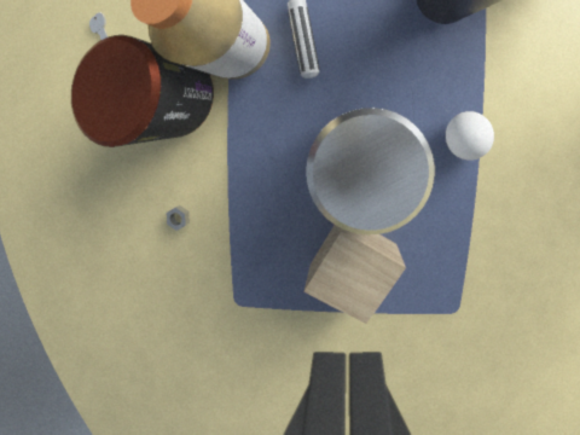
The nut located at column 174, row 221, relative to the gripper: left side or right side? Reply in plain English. Left for the nut located at column 174, row 221.
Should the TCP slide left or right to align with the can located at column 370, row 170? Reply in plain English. Hmm, right.
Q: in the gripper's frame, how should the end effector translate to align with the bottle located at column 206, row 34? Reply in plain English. 0.078 m left and 0.120 m up.
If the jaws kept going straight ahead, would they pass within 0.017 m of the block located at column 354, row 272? Nope.
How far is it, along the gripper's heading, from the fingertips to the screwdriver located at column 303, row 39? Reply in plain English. Estimated 0.212 m.
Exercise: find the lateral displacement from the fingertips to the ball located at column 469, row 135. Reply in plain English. I'd say 0.093 m right.
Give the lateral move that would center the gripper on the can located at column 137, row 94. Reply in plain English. Roughly 0.128 m left.
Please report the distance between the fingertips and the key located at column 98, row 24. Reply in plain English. Distance is 0.374 m.
